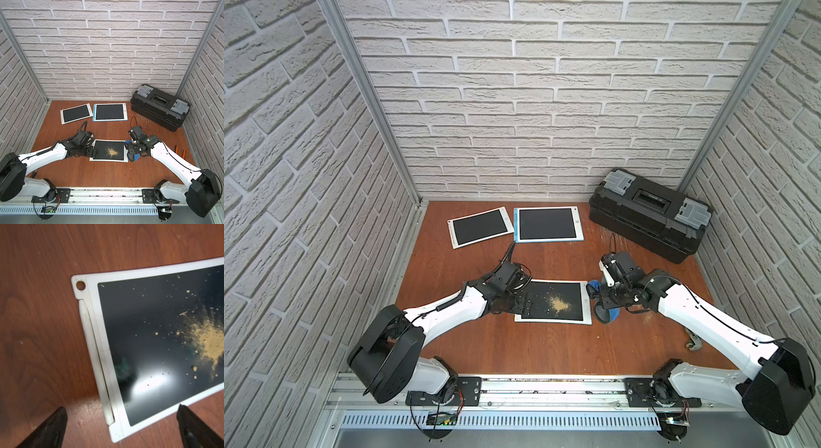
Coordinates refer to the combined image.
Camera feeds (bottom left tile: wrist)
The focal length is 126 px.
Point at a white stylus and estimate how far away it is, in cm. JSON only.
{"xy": [94, 360], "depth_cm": 12.4}
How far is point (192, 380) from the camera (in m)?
0.152
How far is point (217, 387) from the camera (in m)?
0.162
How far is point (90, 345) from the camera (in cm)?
12.3
